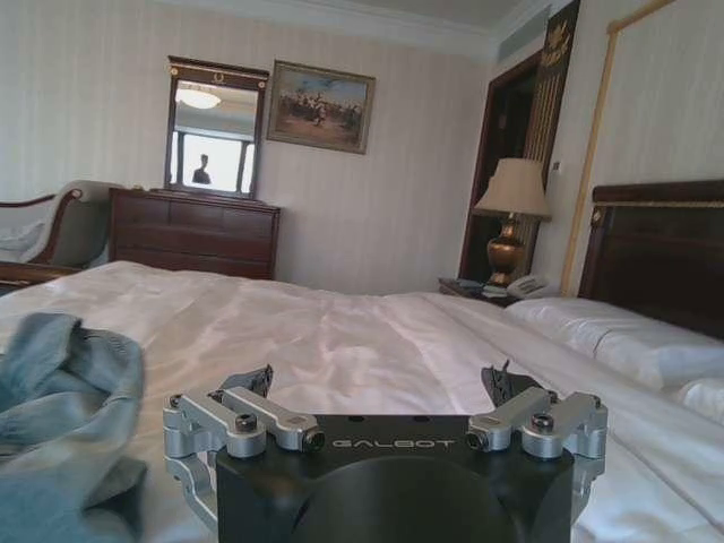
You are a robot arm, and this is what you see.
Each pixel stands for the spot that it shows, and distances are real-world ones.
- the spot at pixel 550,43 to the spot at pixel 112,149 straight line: 3.19 m
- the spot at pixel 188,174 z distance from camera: 3.48 m
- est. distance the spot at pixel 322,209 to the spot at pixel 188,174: 1.09 m
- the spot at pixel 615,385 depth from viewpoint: 0.83 m
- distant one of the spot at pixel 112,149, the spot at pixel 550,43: The spot at pixel 112,149
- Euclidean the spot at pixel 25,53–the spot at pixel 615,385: 4.18 m
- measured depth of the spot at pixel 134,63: 3.32 m
